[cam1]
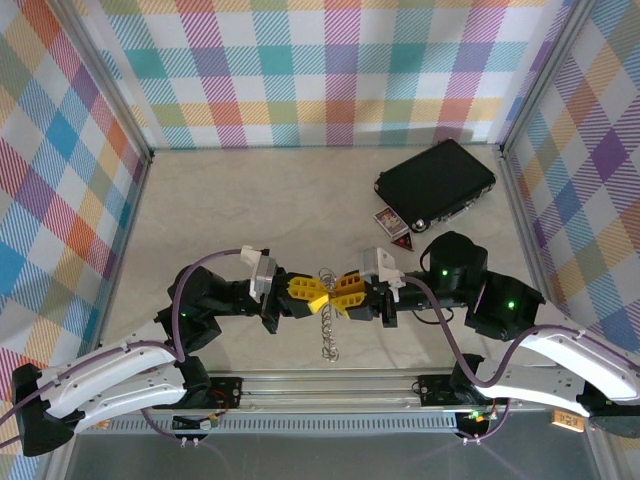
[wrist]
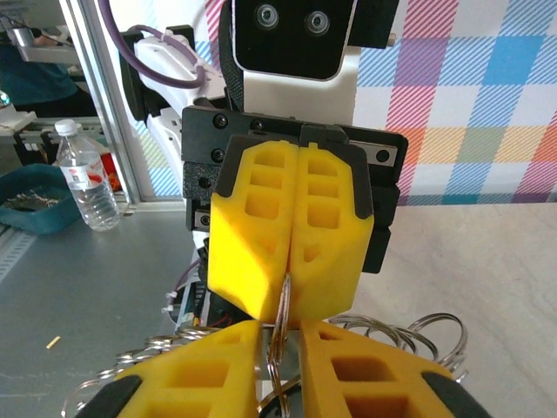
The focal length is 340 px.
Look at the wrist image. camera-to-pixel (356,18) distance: 0.124 m.
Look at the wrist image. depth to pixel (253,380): 0.070 m.
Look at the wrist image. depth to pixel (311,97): 0.153 m.
